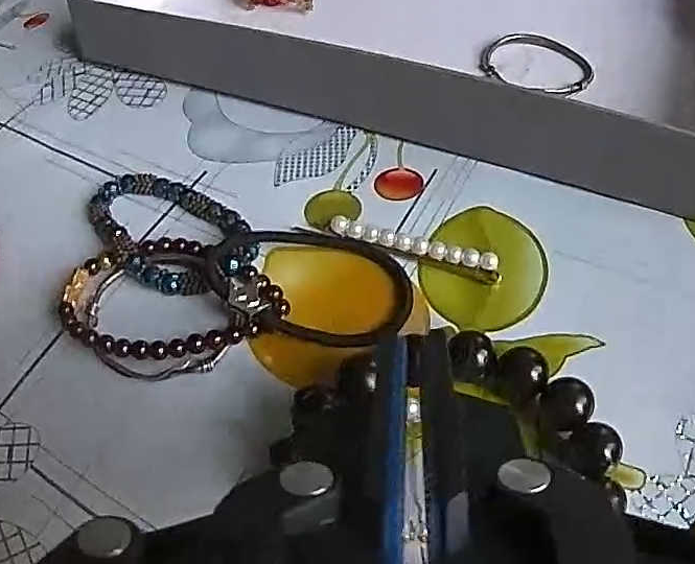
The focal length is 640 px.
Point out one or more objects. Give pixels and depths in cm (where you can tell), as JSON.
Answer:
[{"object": "grey tray", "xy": [402, 113], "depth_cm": 23.1}, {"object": "black hair tie", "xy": [331, 291]}, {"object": "black bead bracelet", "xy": [543, 401]}, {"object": "pearl hair clip", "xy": [414, 240], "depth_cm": 20.7}, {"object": "silver ring bangle", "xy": [538, 62]}]

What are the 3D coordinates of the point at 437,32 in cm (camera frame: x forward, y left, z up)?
(28.7, -4.2, 11.8)

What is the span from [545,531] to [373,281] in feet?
0.439

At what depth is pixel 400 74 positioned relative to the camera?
216 millimetres

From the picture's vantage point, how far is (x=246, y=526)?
7.8cm

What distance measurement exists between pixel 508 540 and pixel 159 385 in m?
0.130

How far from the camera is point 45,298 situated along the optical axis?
0.206 meters

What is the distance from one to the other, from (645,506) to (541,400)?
0.137 feet

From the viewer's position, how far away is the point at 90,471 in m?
0.167

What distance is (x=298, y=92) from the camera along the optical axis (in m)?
0.245

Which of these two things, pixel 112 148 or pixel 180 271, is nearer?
pixel 180 271

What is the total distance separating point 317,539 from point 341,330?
114mm

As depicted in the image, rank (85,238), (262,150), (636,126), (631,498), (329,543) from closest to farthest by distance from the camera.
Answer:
(329,543)
(631,498)
(636,126)
(85,238)
(262,150)

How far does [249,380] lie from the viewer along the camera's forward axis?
18.4 cm

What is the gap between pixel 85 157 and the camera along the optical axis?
9.85 inches

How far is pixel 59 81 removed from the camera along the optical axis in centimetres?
28.7

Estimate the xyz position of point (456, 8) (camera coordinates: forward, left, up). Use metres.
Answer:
(0.302, -0.054, 0.138)

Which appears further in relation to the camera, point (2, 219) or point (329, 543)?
point (2, 219)
